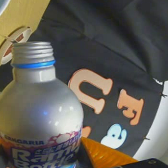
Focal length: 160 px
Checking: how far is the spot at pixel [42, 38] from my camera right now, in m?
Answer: 0.892 meters
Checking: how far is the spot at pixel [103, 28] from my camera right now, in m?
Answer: 0.861 meters
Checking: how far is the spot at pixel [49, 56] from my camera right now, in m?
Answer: 0.097 meters
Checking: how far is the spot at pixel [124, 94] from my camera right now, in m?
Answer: 1.084 meters
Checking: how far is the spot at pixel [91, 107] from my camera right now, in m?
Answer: 0.972 meters
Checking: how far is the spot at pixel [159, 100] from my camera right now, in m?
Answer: 1.247 meters
